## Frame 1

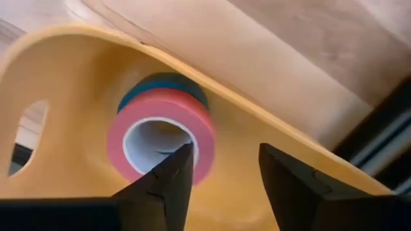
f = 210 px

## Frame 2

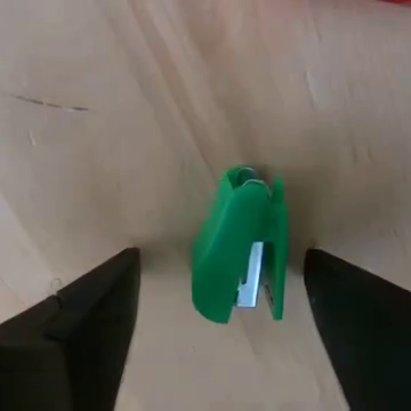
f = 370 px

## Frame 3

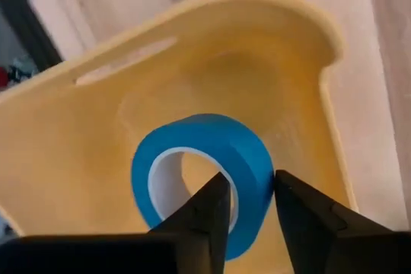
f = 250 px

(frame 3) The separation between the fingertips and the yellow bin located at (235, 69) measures 0.08 m.
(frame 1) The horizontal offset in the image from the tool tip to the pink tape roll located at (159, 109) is 0.04 m to the left.
